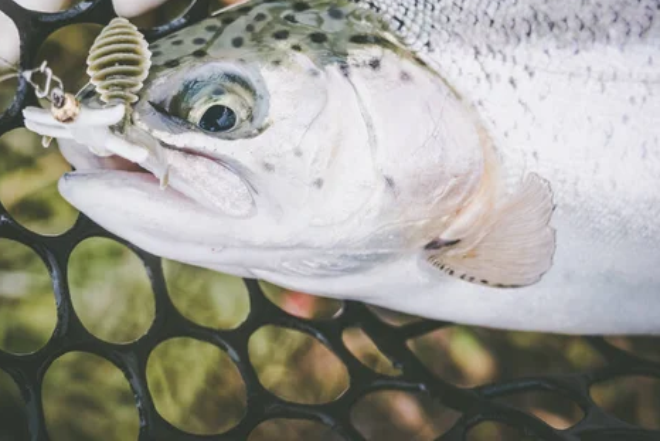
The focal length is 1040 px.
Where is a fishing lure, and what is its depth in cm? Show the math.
Position in the image: (104, 85)
Opposite edges: (47, 145), (140, 33)
Span in pixels = sqrt((140 - 47)**2 + (145 - 33)**2) = 146 px
True span ~ 4.0 cm
Depth = focal length * true span / span in pixels = 1040 * 4.0 / 146 = 28.5 cm
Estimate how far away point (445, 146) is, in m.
0.32
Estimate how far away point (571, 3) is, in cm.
33.6
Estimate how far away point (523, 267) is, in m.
0.33
